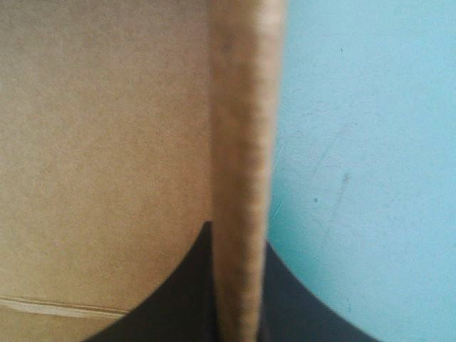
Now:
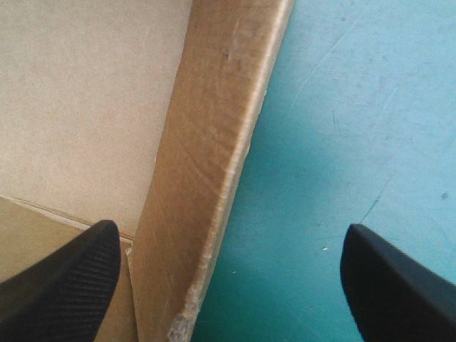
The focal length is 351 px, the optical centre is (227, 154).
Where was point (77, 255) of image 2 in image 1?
on the gripper
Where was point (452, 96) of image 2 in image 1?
[314, 145]
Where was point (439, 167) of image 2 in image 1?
[313, 182]
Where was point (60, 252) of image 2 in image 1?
on the gripper
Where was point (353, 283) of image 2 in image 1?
on the gripper
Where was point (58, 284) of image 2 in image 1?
on the gripper
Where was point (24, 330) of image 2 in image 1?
on the gripper
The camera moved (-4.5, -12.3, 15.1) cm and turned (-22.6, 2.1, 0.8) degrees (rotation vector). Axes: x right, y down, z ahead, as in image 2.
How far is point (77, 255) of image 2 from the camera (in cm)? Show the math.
In image 1: it moves with the camera, so can't triangulate
Estimated depth ≈ 9.2 cm
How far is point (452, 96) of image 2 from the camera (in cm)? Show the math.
In image 1: (314, 145)
Lens distortion: small
Corrected for the turn = (314, 145) rotated by (22.6, -2.1, -0.8) degrees = (307, -3)
Parallax in x = 307 - 452 = -145 px
Pixels from centre = 307 - 227 = 80 px
Depth = (focal length · move right - pixels from centre · move ahead) / parallax = (351 · (-4.5) - 80 · 15.1) / (-145) = (-1579.5 - 1208) / (-145) = -2787.5 / (-145) = 19.2 cm
